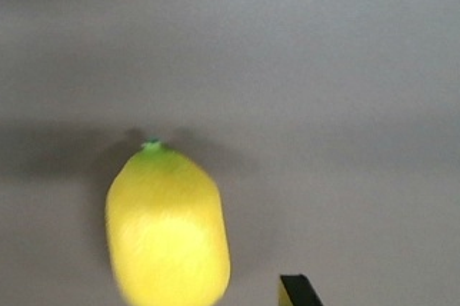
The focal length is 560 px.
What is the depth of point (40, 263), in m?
0.31
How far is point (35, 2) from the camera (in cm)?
28.0
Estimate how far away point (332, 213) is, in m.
0.30
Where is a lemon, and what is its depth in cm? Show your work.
Location: (167, 238)
Opposite edges: (106, 239), (225, 222)
Apparent size = sqrt((225 - 106)**2 + (239 - 222)**2) = 120 px
True size ~ 5.6 cm
Depth = focal length * true size / apparent size = 560 * 5.6 / 120 = 26.1 cm
